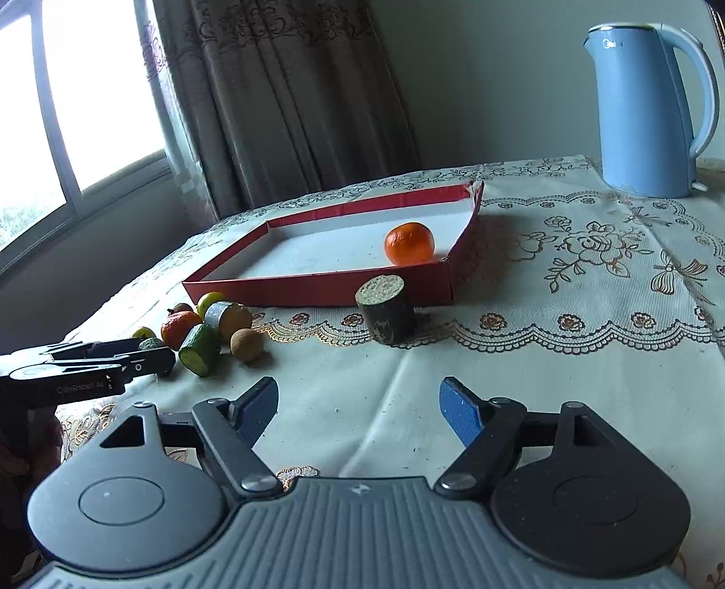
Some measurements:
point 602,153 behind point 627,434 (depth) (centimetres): 25.1
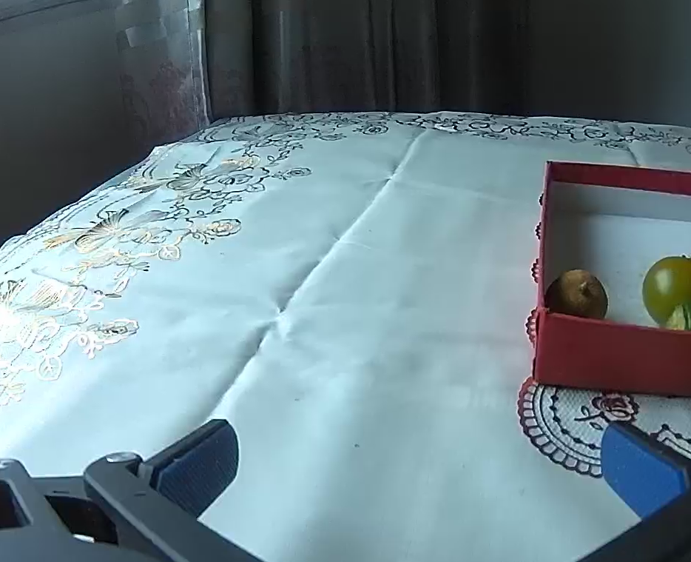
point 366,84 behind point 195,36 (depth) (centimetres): 21.6
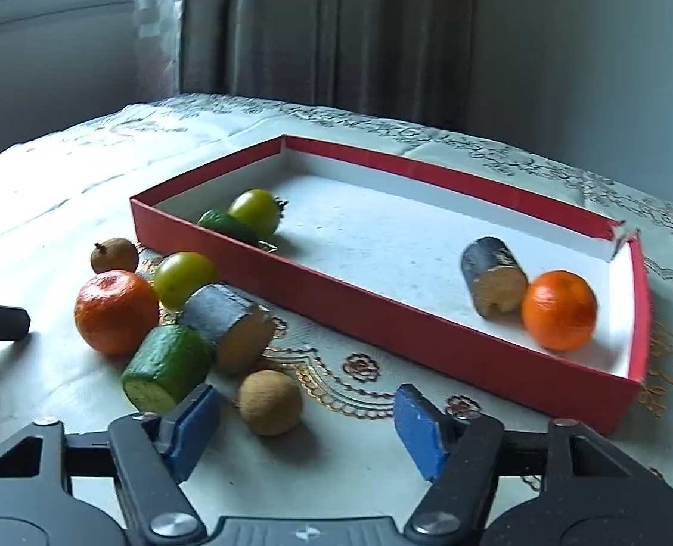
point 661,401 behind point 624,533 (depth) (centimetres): 14.6
